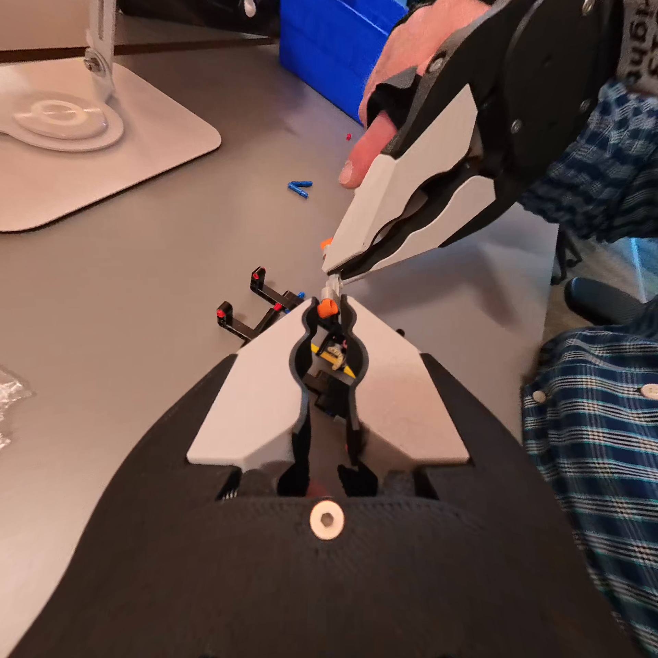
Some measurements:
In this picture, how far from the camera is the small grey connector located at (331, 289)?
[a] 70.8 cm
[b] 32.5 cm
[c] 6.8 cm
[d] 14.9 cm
d
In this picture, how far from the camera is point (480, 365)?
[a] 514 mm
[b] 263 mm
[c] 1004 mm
b
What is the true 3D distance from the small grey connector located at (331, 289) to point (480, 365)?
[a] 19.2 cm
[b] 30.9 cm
a
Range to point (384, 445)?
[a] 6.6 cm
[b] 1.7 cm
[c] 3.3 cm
a
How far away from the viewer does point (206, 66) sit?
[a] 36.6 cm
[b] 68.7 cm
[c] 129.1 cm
a
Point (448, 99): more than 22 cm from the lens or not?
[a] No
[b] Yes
a
